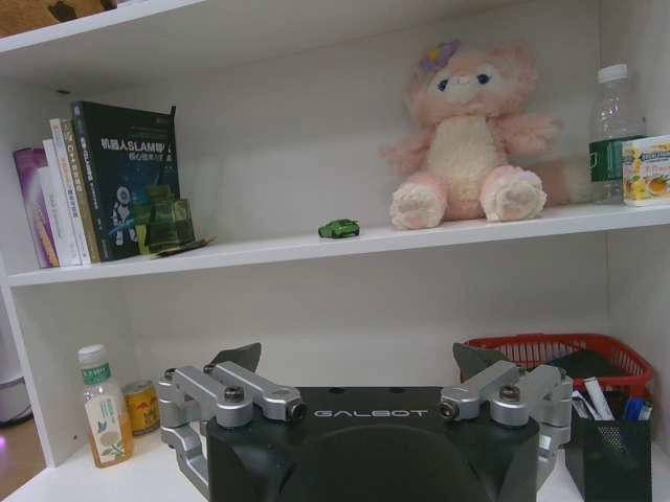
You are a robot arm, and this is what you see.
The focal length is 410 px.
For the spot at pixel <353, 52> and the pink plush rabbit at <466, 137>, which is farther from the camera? The spot at pixel <353, 52> lies farther out.
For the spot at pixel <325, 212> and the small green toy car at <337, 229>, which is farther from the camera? The spot at pixel <325, 212> lies farther out.
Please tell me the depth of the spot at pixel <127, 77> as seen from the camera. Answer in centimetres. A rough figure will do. 76 cm from the camera.
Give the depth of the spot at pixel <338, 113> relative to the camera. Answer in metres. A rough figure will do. That's 0.74 m.
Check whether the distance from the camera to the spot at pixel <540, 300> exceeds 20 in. yes
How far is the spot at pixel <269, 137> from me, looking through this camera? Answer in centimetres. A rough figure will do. 78 cm from the camera.
